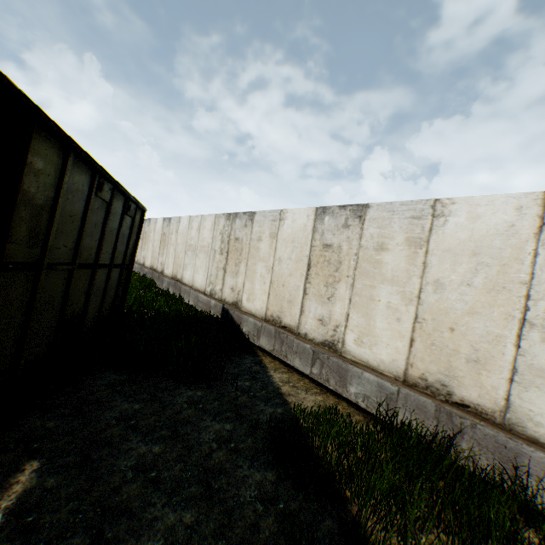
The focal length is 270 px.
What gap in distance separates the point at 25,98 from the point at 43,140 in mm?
541

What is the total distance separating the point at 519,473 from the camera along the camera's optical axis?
314 centimetres

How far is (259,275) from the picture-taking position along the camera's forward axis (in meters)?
7.54

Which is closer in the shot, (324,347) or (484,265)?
(484,265)

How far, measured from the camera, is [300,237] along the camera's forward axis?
6.43 meters

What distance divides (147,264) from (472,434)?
53.3 feet

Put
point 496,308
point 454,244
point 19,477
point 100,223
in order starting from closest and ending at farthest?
point 19,477
point 496,308
point 454,244
point 100,223

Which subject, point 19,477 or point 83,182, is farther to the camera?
point 83,182

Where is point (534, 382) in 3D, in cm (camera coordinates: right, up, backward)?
(307, -129, -320)

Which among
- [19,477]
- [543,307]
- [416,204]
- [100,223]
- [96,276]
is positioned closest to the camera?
[19,477]

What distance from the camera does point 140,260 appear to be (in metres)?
17.4

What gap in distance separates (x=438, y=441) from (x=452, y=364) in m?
1.10

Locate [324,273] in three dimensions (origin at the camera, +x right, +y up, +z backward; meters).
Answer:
(1.09, -0.03, -5.78)

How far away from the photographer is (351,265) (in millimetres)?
5273

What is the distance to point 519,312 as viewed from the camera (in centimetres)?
335

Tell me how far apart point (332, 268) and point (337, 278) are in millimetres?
238

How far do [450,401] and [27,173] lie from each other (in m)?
5.93

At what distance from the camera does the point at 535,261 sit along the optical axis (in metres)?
3.28

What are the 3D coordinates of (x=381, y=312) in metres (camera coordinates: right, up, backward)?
(1.89, -0.70, -4.71)

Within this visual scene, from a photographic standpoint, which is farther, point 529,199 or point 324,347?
point 324,347

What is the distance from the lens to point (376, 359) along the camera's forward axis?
471 centimetres

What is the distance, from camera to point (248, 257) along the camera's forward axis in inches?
316

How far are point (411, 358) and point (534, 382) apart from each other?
4.58 ft
